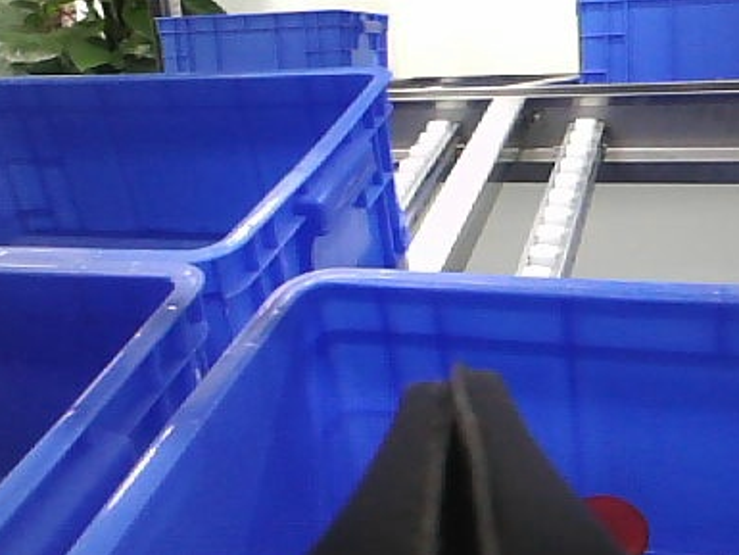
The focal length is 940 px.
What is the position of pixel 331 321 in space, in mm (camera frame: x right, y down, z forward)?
(-19, 22, 492)

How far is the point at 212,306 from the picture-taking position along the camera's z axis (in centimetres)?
52.9

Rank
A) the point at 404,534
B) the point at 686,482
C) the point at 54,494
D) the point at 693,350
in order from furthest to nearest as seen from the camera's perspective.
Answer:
1. the point at 686,482
2. the point at 693,350
3. the point at 54,494
4. the point at 404,534

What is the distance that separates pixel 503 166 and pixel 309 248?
1.453ft

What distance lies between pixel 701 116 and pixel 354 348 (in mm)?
703

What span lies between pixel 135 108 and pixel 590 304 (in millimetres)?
558

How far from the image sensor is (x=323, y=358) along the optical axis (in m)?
0.497

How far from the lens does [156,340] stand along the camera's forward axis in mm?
459

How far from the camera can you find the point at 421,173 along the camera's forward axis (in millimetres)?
1010

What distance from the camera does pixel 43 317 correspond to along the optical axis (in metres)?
0.560

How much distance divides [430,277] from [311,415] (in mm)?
96

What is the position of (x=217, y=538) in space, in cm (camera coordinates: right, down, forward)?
(-6.2, 10.7, 41.2)

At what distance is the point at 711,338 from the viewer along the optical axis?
42.7 cm

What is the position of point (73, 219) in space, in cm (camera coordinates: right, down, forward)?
(-29.0, -5.8, 95.6)

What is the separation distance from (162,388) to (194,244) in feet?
1.471

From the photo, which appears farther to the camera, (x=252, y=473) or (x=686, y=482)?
(x=686, y=482)

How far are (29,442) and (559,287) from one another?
0.360m

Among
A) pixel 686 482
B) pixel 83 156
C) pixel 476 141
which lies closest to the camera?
pixel 686 482

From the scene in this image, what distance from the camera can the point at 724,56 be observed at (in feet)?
4.480

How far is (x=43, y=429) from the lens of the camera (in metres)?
0.609

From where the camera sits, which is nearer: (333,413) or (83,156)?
(333,413)

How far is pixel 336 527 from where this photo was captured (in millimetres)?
84
